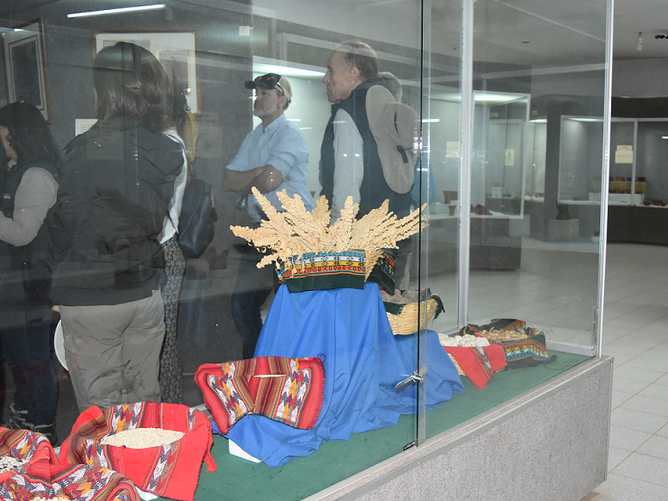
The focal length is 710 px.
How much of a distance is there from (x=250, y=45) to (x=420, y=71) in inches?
28.9

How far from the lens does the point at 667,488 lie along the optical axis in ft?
9.24

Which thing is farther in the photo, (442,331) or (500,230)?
(500,230)

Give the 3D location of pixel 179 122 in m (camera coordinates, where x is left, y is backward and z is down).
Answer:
(0.47, -2.21, -0.40)

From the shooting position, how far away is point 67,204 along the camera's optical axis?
1.89 m

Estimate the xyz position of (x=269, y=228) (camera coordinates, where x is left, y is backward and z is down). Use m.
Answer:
(0.17, -1.90, -0.06)

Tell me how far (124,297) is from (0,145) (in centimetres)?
59

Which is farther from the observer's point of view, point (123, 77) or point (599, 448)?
point (599, 448)

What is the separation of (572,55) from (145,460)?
2148 millimetres

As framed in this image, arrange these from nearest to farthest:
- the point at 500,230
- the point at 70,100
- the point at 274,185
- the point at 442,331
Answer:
the point at 70,100
the point at 274,185
the point at 442,331
the point at 500,230

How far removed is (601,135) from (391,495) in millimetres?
1780

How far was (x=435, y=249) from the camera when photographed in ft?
7.61

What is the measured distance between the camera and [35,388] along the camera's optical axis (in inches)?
76.7

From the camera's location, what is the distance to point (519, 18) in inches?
110

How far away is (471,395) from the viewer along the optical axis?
2.20 metres

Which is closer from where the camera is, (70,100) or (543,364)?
(70,100)

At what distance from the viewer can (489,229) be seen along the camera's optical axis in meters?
3.25

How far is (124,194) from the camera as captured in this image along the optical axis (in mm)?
2003

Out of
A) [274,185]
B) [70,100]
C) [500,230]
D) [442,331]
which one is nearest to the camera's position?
[70,100]

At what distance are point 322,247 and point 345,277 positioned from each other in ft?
0.34

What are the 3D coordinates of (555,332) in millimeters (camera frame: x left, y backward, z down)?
(-869, -2736, 323)

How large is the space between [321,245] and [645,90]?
12.5 meters

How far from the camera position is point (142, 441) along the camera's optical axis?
64.2 inches
